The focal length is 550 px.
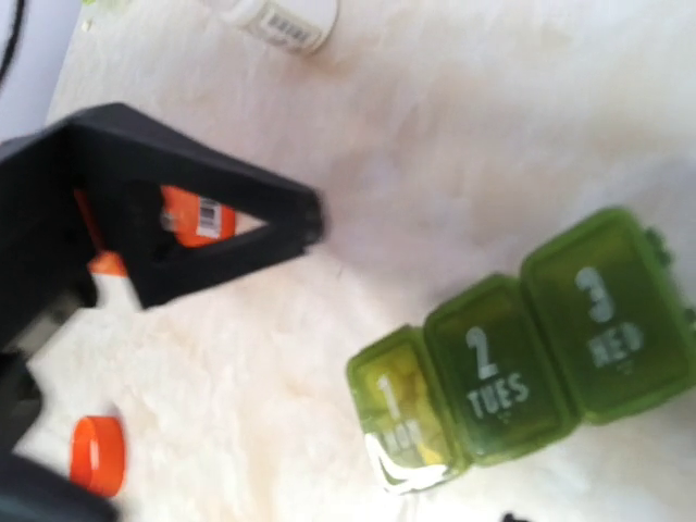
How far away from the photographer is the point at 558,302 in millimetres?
113

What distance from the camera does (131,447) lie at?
0.299 meters

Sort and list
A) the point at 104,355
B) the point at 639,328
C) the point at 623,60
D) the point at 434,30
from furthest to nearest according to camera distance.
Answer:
the point at 104,355, the point at 434,30, the point at 623,60, the point at 639,328

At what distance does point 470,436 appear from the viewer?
12.5cm

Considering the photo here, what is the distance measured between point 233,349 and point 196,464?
0.061m

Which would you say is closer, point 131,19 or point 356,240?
point 356,240

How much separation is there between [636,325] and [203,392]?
0.201m

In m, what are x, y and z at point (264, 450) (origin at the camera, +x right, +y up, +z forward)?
(-0.031, -0.076, 0.214)

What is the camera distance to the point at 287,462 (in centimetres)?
20.4

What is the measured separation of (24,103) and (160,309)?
47.7 centimetres

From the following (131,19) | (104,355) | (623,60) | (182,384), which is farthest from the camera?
(131,19)

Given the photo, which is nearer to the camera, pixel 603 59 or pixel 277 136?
pixel 603 59

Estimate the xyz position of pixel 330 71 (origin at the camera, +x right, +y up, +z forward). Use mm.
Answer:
(-5, 79, 223)

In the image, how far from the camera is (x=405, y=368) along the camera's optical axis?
141 millimetres

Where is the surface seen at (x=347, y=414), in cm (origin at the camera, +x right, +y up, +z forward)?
(0.2, -5.3, 18.6)

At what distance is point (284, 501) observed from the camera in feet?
0.661

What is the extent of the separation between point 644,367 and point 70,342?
1.338 ft

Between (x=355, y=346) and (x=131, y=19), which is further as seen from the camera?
(x=131, y=19)

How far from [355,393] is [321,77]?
0.136 metres

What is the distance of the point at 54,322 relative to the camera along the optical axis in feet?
0.528

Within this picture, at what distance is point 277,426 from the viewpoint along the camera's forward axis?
8.30 inches

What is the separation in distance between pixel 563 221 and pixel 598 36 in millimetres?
54

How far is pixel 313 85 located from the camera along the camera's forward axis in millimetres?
229
